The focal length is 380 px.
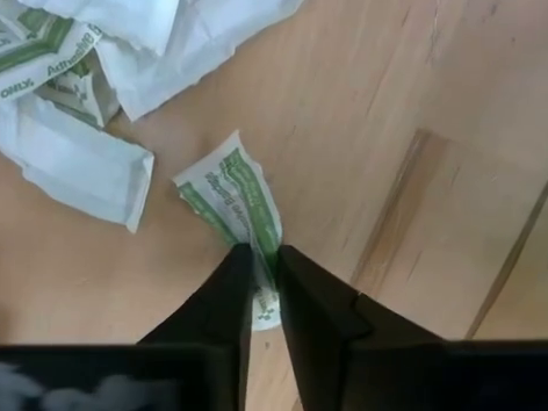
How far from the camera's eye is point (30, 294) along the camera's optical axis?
0.312 feet

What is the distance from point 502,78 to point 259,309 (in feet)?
0.282

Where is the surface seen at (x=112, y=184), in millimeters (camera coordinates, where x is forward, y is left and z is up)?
(86, 38, 5)

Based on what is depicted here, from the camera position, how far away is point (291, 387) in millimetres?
115

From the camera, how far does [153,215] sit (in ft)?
0.304

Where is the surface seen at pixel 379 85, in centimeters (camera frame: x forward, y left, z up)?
(9.4, -2.5, 2.9)

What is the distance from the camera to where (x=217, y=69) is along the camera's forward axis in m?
0.084

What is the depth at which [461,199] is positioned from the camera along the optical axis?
10.6 centimetres

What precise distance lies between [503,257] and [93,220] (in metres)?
0.113

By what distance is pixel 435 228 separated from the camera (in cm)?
10.7

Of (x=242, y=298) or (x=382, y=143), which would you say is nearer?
(x=242, y=298)

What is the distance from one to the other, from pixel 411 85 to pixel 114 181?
0.249 ft

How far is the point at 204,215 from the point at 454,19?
0.251ft

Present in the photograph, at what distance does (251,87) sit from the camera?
88 millimetres

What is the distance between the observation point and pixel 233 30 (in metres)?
0.081

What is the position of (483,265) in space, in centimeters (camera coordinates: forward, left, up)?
(11.3, -5.9, -1.7)

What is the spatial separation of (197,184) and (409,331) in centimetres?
5.6

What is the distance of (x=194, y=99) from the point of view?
86 mm

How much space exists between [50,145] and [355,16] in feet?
0.248

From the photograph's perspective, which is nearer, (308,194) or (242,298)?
(242,298)
